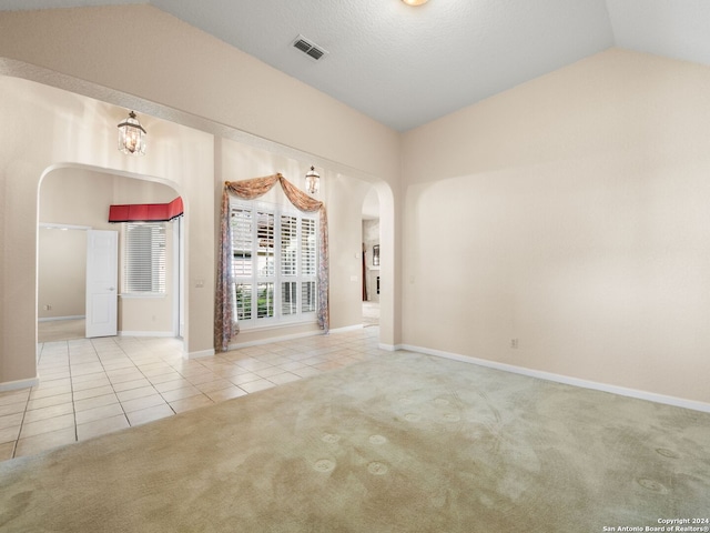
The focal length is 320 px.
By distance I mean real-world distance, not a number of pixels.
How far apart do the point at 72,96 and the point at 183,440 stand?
4273 millimetres

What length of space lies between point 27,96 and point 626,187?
21.2ft

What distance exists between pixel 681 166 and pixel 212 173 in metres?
5.62

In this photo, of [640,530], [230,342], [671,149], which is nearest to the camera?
[640,530]

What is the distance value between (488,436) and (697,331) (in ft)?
7.42

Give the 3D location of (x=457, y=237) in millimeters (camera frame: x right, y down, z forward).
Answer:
(1442, -413, 4426)

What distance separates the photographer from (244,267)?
5492 millimetres

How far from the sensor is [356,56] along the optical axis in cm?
323

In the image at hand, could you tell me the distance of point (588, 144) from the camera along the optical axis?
340 cm

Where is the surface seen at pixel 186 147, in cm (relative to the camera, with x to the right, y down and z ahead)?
(-252, -179, 472)

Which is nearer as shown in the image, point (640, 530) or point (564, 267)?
point (640, 530)

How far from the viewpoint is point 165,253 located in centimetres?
645

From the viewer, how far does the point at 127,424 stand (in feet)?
8.57

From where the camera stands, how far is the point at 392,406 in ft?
9.56

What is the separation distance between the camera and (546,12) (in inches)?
107

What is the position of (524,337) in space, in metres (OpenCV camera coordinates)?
(2.04, 0.85, 3.80)

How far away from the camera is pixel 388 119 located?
4.64 m

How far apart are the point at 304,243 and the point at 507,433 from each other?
15.9 ft

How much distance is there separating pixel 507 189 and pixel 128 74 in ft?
13.1

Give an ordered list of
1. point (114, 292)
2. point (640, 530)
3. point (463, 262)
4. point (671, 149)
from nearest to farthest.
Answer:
point (640, 530)
point (671, 149)
point (463, 262)
point (114, 292)

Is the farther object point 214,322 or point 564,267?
point 214,322

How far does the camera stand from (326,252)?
653 cm
